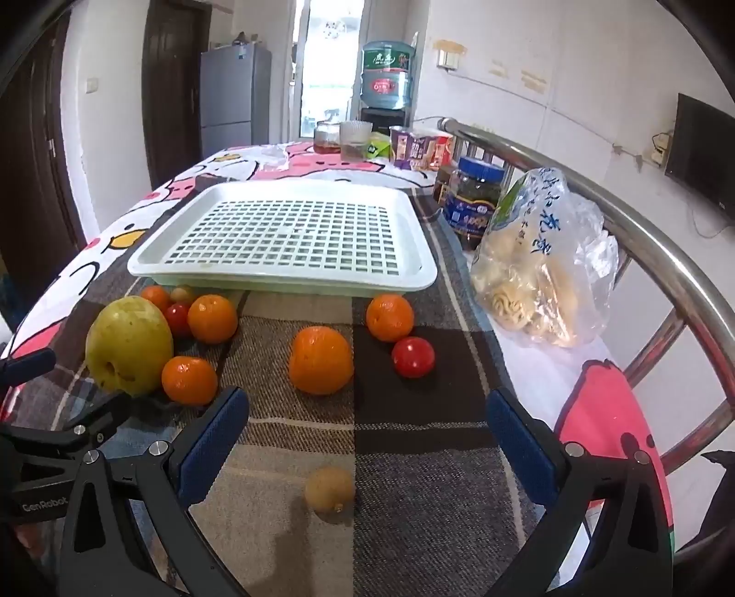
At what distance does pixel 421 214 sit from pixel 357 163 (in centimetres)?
33.1

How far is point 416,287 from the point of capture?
9.02 inches

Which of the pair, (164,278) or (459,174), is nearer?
(164,278)

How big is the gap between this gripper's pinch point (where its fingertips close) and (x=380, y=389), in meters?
0.068

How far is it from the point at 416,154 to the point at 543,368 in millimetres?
601

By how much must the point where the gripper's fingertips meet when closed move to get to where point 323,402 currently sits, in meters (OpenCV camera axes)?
(-0.029, 0.027, 0.051)

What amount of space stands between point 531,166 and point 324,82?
114.53 inches

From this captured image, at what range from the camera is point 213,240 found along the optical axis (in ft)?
0.990

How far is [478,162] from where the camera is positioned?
307mm

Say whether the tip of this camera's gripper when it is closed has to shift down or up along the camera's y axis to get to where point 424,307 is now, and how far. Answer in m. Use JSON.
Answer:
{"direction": "up", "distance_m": 0.036}

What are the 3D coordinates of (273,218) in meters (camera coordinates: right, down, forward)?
(-0.123, -0.119, 0.353)

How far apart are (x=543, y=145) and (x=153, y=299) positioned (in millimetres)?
1620

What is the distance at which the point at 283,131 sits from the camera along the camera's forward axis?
8.216 feet

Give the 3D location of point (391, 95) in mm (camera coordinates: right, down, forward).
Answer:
(128, -1010, 1068)

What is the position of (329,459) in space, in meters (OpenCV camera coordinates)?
(-0.021, 0.091, 0.150)

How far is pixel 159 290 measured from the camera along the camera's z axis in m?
0.200

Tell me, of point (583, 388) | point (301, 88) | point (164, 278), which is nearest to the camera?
point (583, 388)

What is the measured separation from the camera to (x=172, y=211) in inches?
15.17

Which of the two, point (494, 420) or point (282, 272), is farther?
point (282, 272)

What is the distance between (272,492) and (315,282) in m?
0.157

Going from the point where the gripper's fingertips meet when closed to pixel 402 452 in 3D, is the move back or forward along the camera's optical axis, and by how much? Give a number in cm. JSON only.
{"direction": "forward", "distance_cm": 2.9}

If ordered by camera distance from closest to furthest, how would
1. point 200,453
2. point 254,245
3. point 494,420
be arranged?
point 200,453, point 494,420, point 254,245

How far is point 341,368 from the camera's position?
16.9 cm

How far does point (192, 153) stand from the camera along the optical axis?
6.143 feet

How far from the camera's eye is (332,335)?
17.5 cm

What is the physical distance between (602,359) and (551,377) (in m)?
0.099

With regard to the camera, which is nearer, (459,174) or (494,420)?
(494,420)
